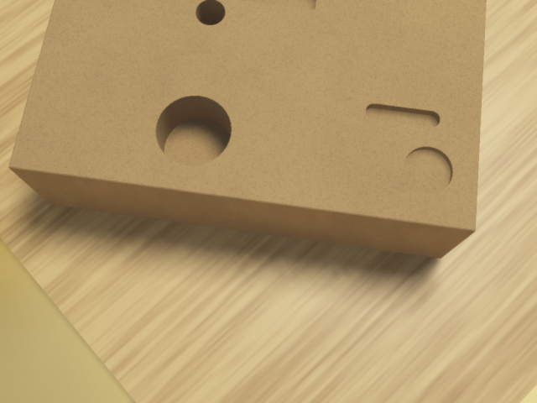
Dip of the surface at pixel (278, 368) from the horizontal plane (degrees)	0
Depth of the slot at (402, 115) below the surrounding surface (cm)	0.5
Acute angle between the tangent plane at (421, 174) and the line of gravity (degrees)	90
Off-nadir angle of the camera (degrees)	17
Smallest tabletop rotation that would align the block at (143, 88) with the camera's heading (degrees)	83
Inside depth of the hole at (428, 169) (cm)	0.4
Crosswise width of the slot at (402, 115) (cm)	0.8
